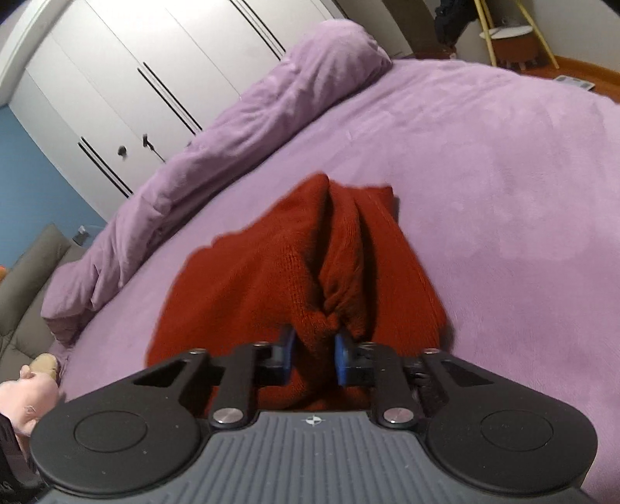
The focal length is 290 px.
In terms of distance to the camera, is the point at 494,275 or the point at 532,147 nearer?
the point at 494,275

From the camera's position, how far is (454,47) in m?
1.48

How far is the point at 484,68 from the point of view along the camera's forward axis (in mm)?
341

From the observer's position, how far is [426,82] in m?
0.39

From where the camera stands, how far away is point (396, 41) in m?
2.63

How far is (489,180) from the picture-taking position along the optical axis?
0.19 meters

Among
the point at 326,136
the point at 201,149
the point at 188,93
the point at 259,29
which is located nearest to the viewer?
the point at 326,136

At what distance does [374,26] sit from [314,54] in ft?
10.02

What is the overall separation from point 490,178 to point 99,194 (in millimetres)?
2665

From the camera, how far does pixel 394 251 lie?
0.16 m

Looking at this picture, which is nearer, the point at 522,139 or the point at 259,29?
the point at 522,139

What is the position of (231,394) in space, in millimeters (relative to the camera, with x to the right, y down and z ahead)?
(-20, 32, 64)

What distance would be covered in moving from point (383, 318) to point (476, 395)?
8.5 centimetres

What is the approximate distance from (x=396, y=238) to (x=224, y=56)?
2.01 m

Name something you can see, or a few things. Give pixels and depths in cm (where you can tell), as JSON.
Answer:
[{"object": "pink soft toy", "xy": [26, 399]}, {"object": "red garment", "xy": [294, 263], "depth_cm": 14.3}, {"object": "grey sofa", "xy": [30, 279]}]

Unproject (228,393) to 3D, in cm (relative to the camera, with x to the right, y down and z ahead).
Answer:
(-2.1, 3.2, 6.4)

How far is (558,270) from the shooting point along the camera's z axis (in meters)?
0.12

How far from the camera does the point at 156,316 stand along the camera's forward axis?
0.44 metres
